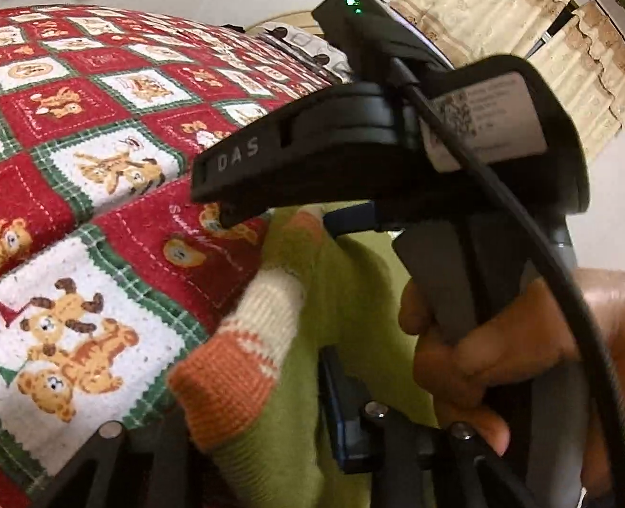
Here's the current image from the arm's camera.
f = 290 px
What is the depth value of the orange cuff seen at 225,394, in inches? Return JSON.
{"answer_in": 2.4}

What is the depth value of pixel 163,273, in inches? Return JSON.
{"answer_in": 4.6}

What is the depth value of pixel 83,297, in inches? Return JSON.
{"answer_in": 3.3}

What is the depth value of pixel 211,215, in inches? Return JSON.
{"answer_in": 6.4}

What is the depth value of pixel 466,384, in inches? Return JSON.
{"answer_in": 3.0}

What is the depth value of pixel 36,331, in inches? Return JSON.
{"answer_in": 2.5}

